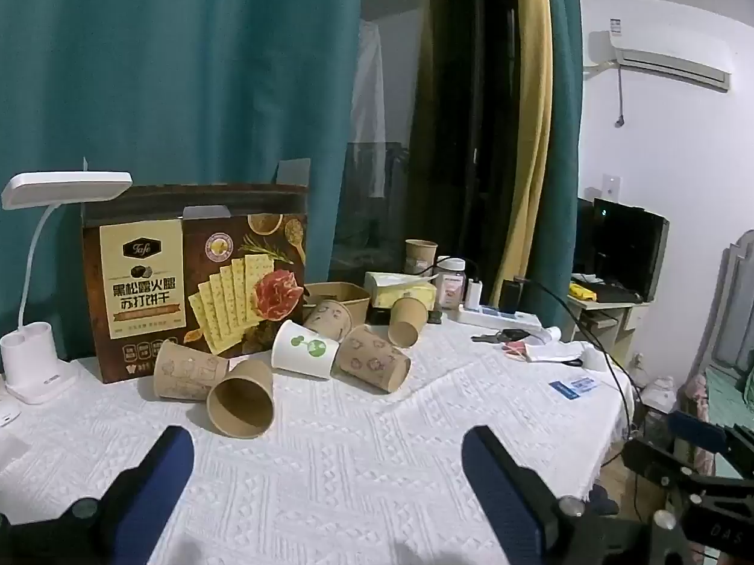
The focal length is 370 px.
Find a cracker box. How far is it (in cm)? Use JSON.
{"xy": [194, 269], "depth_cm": 47.3}
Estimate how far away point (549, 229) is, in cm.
105.2
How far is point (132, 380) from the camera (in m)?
0.466
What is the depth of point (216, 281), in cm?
49.9
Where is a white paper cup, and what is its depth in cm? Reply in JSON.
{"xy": [303, 349], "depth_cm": 49.7}
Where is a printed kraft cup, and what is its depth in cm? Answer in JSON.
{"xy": [185, 377], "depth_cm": 41.1}
